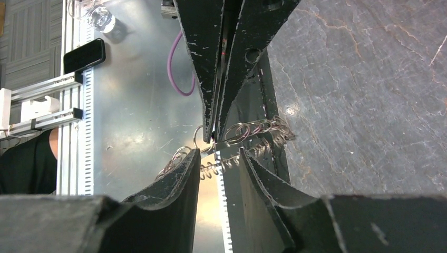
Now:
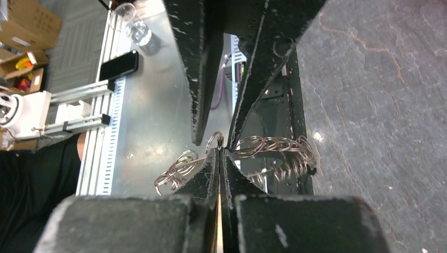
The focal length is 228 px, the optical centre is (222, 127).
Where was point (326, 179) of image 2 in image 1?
[297, 151]
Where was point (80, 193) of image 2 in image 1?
[61, 190]
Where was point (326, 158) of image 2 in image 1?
[296, 132]
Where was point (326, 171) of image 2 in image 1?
[297, 143]
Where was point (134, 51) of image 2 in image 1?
[99, 40]
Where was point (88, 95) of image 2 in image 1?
[54, 89]
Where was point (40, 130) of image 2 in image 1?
[5, 131]
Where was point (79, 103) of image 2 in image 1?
[45, 99]
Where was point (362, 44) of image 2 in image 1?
[324, 22]
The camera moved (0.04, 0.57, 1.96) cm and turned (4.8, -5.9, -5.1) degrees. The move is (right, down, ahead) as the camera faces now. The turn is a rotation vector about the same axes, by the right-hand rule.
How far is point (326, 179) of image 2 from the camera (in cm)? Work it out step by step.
Same point in image 1: (297, 151)
Lens distortion: small
Corrected for the turn = (297, 151) rotated by (-4.8, 5.9, 5.1) degrees = (322, 180)
Shift in x = 322 - 326 = -4 px, too small to triangulate
Depth ≈ 42.4 cm
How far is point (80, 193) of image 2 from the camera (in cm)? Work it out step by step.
Same point in image 1: (61, 190)
Lens distortion: small
Corrected for the turn = (61, 190) rotated by (-4.8, 5.9, 5.1) degrees = (85, 193)
Shift in x = 85 - 80 = 5 px, too small to triangulate
Depth ≈ 62.3 cm
